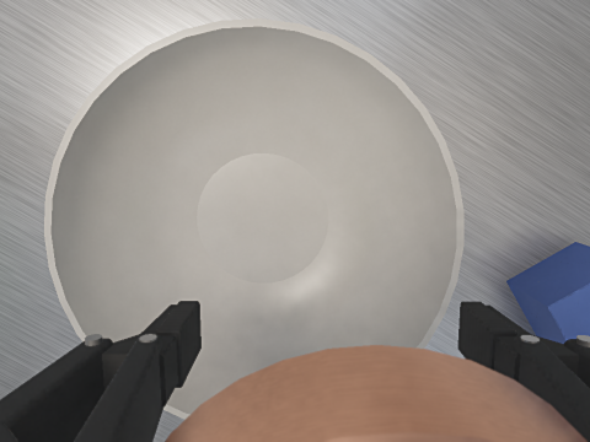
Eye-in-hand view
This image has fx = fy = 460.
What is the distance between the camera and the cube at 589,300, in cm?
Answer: 22.0cm
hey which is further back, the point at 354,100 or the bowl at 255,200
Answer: the bowl at 255,200
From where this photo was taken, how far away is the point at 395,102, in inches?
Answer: 7.9in
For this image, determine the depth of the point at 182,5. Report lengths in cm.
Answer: 23.9cm
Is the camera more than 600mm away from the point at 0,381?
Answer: nope
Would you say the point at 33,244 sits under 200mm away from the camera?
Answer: nope
